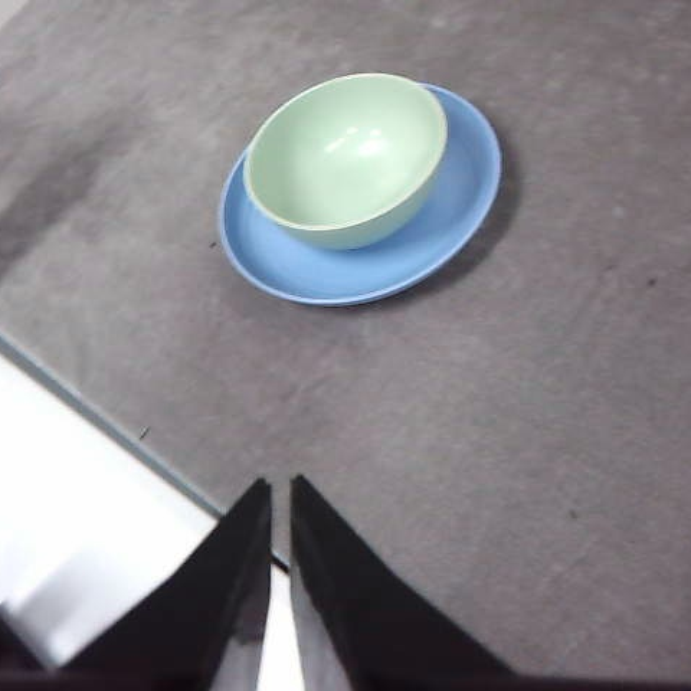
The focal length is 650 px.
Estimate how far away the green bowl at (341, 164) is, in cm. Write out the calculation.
Actual size ≈ 13.4 cm
Opposite edges: (294, 235), (400, 76)
Apparent size = √((400 - 294)² + (235 - 76)²) = 191 px
Distance from the camera = focal length × actual size / apparent size = 650 × 13.4 / 191 = 45.6 cm
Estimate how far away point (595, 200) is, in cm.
41.8
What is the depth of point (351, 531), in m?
0.098
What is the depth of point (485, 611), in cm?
32.7
